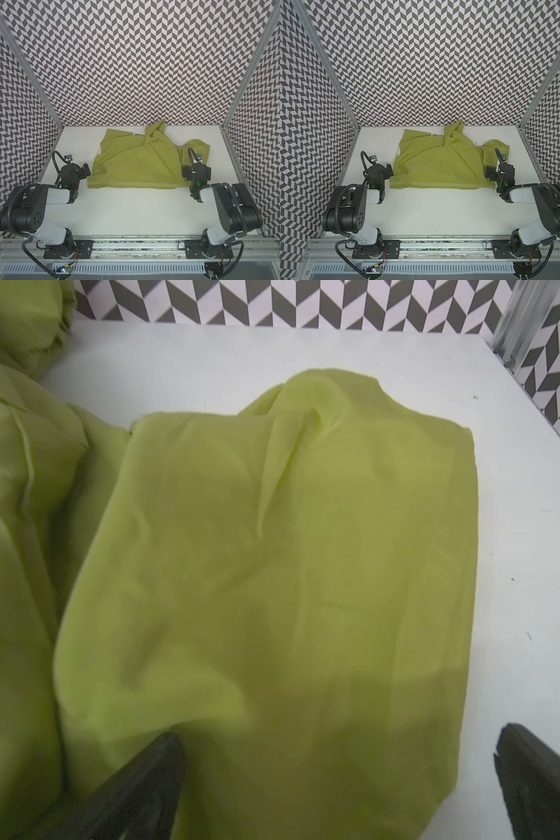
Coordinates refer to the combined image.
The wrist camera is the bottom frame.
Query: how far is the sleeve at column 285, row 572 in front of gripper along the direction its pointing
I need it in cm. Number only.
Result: 7.1
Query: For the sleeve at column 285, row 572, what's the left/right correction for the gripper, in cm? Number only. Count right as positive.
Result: -1.3
